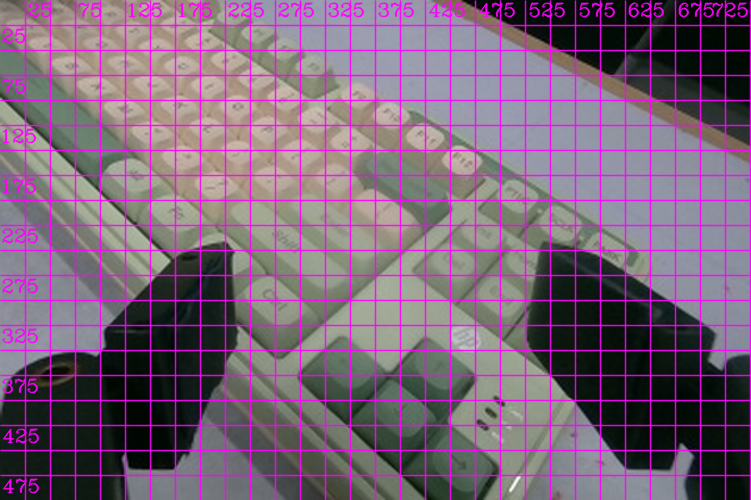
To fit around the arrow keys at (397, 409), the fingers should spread 1.7 cm.
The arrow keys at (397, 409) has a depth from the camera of 12.6 cm.
